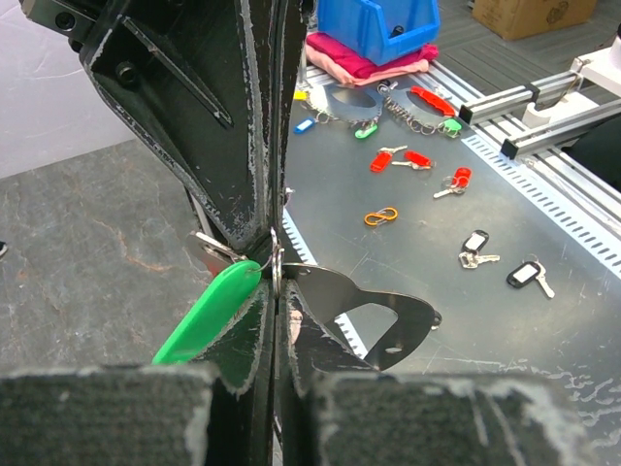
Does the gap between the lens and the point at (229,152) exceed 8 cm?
yep
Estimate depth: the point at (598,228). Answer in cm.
That's 60.6 cm.
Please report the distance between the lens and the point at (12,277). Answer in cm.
Its depth is about 57.9 cm.
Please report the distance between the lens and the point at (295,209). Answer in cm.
Looks like 65.0 cm.
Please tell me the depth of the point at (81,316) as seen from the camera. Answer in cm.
That's 53.3 cm.
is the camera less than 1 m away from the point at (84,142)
yep
